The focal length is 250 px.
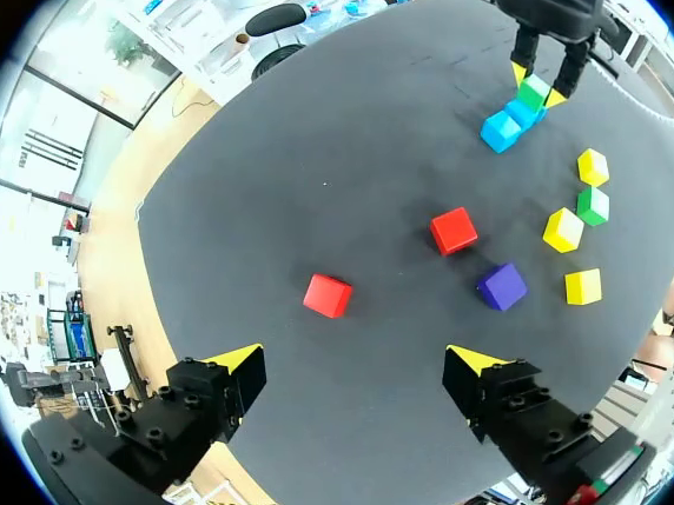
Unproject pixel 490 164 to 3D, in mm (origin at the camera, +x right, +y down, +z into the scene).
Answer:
(158, -94, 210)

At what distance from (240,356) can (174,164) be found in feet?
1.38

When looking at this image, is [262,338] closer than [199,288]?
Yes

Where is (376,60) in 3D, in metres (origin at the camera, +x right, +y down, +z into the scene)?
(0.050, -0.273, 0.271)

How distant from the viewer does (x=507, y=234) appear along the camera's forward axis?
19.6 centimetres

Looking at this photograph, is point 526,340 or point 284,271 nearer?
point 526,340

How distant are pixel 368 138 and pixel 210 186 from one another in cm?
22.6

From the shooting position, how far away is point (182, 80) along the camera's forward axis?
1.89 metres

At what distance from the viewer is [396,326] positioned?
0.22 m

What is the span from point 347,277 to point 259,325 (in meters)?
0.11

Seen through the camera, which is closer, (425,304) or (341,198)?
(425,304)

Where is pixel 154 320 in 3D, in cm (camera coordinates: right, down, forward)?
(-133.1, 47.9, 139.5)

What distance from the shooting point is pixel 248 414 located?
24.8 cm

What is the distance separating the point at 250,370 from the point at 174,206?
0.35m

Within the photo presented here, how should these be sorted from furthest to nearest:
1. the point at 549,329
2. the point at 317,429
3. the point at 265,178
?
1. the point at 265,178
2. the point at 317,429
3. the point at 549,329

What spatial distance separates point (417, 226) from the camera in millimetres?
224

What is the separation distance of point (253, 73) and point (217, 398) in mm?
1275

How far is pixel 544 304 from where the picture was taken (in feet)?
0.57

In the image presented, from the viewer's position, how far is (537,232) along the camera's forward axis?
18.6 centimetres

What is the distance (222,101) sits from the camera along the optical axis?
3.905ft

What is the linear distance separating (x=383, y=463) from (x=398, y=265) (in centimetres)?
21.9

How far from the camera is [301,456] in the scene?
0.22 metres

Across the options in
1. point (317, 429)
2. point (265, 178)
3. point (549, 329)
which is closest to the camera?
point (549, 329)
